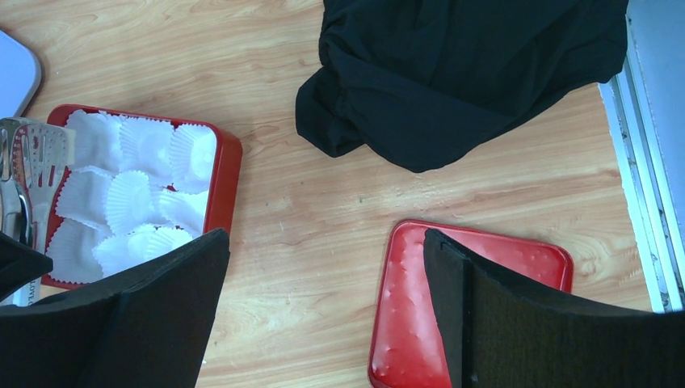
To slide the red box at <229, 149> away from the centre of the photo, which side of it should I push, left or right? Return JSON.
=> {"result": "right"}
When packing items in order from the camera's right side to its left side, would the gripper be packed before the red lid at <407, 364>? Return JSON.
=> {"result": "no"}
